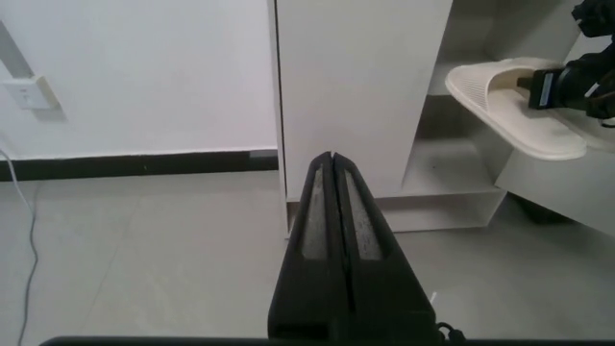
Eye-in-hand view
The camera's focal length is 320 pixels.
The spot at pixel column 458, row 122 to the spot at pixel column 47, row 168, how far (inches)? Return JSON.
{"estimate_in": 42.0}
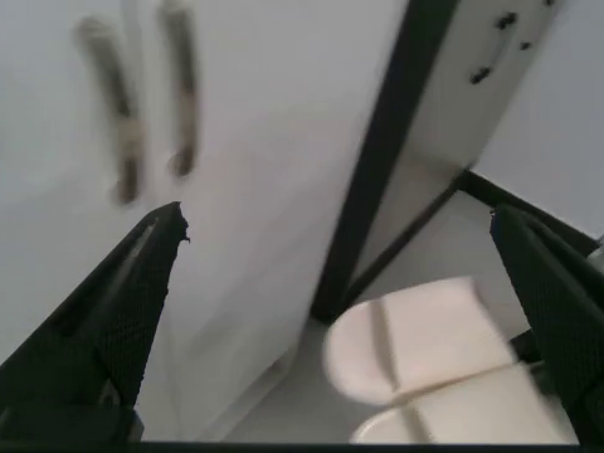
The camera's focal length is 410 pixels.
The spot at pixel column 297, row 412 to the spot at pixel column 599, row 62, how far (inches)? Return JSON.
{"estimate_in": 45.0}
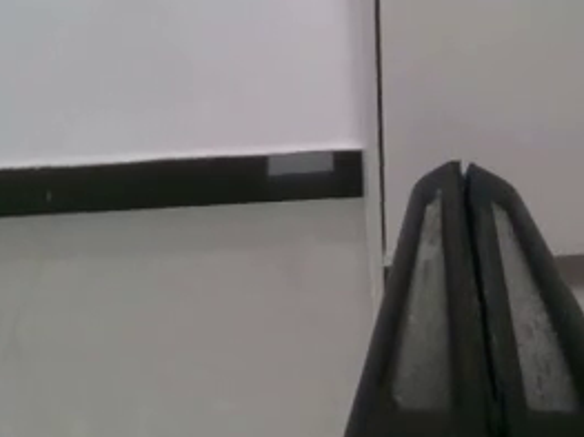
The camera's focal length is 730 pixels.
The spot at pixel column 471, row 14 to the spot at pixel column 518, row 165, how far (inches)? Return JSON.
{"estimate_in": 5.5}
